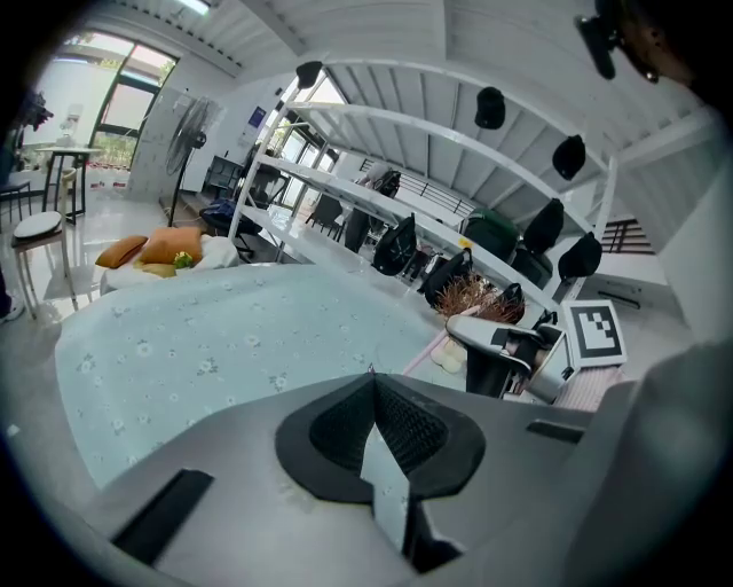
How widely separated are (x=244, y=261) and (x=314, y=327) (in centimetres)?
169.2

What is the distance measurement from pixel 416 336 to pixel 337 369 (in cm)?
33.2

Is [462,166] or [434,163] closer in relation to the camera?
[462,166]

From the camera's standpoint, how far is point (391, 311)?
0.627 metres

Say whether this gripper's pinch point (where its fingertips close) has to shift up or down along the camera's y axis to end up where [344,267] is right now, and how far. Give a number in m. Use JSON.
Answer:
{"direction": "up", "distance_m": 0.177}

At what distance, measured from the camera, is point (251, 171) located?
0.883 metres

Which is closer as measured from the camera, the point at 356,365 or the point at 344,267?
the point at 356,365

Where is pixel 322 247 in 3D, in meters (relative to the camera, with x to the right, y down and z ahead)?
(-0.294, -0.281, 1.047)

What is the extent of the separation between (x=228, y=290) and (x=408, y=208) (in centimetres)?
66.4

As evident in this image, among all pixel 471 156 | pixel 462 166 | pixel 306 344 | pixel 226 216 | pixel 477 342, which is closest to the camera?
pixel 477 342

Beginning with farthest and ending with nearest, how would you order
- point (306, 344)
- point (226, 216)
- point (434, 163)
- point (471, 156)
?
point (226, 216), point (434, 163), point (471, 156), point (306, 344)

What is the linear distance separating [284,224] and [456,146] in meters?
1.121

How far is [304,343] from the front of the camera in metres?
0.280

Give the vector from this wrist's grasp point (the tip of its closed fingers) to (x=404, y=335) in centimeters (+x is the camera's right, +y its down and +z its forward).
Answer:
(9.7, 7.6, 38.7)

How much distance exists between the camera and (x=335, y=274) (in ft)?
2.174

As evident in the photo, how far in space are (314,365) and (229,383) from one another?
12.3cm

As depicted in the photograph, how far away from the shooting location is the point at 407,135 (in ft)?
2.391

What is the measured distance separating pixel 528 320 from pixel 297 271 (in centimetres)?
138.0

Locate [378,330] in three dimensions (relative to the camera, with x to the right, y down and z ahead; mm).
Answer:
(24, 102, 445)

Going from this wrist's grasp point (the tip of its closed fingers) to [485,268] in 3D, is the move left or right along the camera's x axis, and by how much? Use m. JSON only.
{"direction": "right", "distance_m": 0.517}

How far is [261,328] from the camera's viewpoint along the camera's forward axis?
0.255m

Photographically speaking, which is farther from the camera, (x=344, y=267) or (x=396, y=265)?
(x=344, y=267)

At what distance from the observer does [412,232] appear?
652mm

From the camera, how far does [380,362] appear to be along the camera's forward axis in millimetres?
334

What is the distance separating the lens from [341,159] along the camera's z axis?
4740 millimetres

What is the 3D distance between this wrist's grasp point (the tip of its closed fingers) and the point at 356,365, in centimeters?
20.7

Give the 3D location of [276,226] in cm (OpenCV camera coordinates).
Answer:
(-56.2, -39.7, 94.0)
